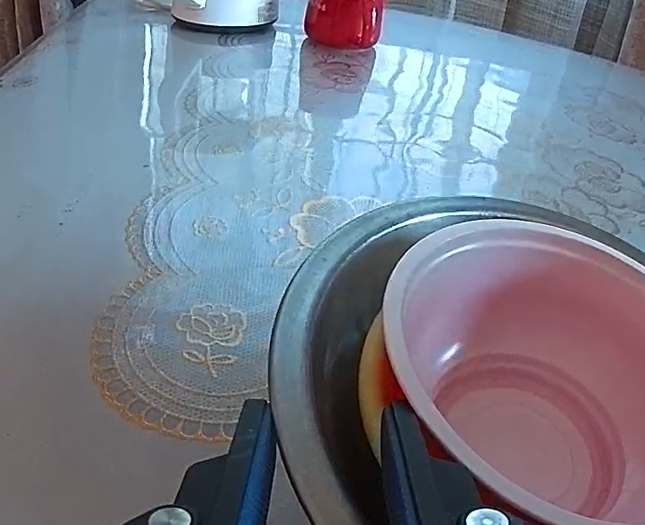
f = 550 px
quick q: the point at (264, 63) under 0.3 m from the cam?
nope
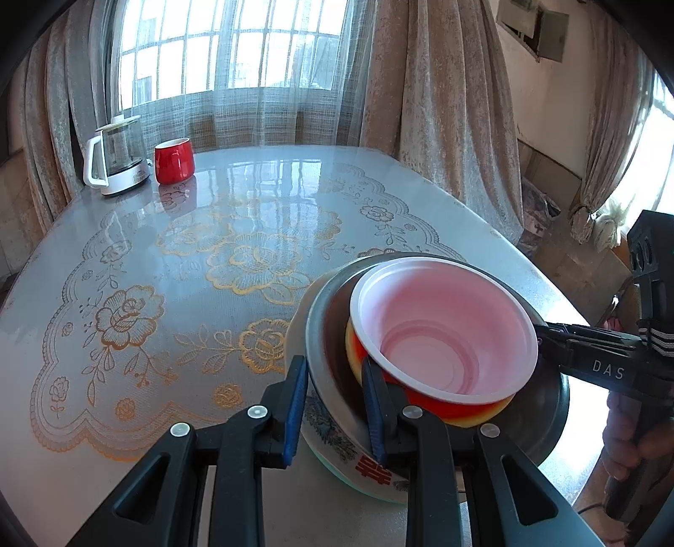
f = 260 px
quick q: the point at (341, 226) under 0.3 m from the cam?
nope
